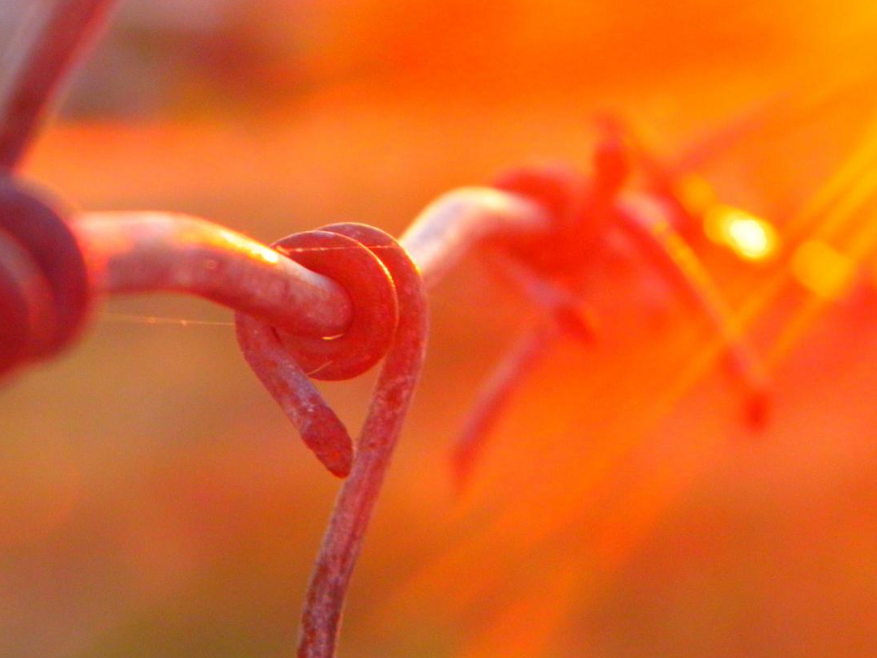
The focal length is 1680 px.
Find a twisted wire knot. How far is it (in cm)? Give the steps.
Location: (325, 353)
Endpoints: (303, 440), (348, 227)
Size in pixels = √((348 - 303)² + (440 - 227)²) = 218 px
True size ≈ 1.2 cm
Distance = focal length · true size / size in pixels = 1680 · 1.2 / 218 = 9.2 cm
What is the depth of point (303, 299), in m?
0.088
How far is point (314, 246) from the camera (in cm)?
9.2
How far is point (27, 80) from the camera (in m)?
0.079
